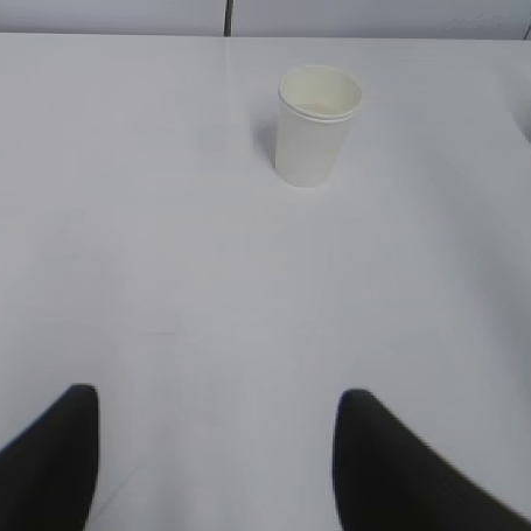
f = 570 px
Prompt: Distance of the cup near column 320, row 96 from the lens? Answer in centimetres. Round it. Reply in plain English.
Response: Looking through the camera, the cup near column 320, row 96 is about 50 cm away.

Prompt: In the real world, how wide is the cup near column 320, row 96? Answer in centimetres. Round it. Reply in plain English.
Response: The width across the cup near column 320, row 96 works out to 6 cm.

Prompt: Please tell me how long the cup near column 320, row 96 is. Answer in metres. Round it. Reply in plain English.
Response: The length of the cup near column 320, row 96 is about 0.10 m.

